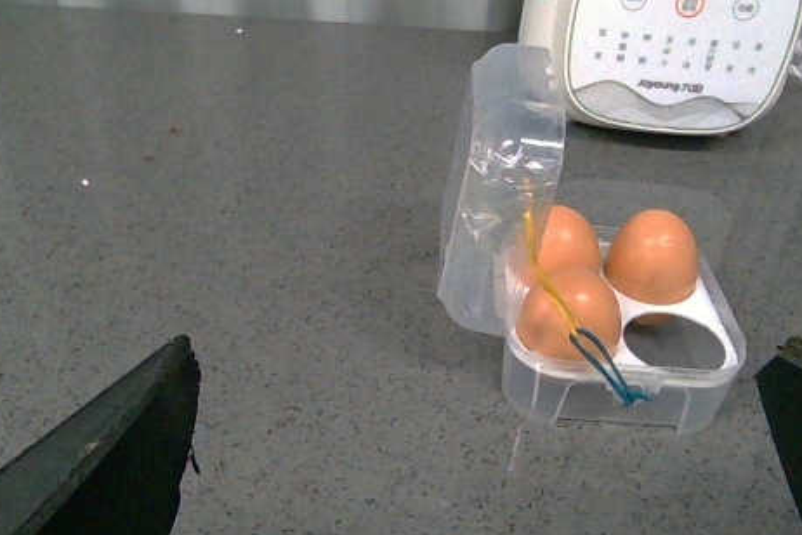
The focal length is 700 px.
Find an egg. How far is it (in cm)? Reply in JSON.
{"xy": [651, 266], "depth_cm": 31.0}
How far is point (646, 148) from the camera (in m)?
0.530
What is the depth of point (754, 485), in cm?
27.5
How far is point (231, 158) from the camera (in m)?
0.484
